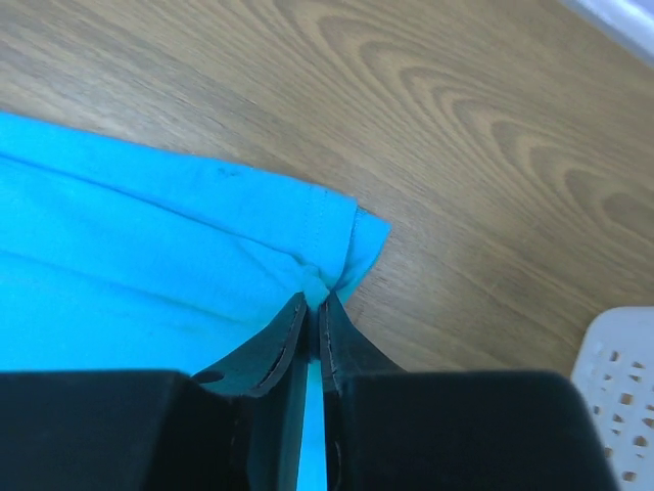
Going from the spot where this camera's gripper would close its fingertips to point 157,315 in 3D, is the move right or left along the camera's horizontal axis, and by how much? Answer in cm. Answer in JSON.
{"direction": "left", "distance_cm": 7.0}

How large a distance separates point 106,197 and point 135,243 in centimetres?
2.3

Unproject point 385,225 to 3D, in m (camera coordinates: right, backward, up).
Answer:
(0.025, -0.181, 0.010)

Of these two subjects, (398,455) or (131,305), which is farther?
(131,305)

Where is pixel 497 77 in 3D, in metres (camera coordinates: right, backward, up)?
(0.075, -0.179, 0.076)

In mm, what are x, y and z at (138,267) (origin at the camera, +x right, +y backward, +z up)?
(-82, -173, -8)

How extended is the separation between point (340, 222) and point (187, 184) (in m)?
0.07

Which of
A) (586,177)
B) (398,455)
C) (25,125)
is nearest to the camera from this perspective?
(398,455)

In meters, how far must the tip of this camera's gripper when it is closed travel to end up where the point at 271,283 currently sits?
0.04

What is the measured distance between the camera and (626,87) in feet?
0.60

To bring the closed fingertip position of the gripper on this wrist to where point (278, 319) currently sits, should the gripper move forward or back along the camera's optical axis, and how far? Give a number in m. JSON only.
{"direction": "back", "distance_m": 0.037}

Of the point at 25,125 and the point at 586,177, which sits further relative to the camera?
the point at 586,177

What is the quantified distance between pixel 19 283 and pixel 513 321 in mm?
224

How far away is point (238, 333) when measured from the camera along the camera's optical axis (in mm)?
181

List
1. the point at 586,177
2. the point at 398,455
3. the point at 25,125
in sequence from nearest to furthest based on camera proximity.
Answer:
the point at 398,455 < the point at 25,125 < the point at 586,177

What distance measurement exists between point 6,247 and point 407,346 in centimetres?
18.1

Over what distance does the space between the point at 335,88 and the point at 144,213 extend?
0.10 metres

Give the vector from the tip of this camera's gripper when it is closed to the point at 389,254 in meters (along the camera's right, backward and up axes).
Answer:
(0.033, -0.036, 0.017)

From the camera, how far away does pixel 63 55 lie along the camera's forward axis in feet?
0.54

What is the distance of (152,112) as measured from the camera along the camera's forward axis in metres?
0.17

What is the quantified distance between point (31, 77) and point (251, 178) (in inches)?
3.92

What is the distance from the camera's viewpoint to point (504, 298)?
19.1 cm

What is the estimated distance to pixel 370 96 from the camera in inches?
6.94

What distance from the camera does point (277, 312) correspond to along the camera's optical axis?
17.9 centimetres

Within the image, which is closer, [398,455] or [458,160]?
[398,455]

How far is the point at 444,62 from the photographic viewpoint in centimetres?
17.7

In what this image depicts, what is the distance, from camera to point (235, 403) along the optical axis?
4.3 centimetres
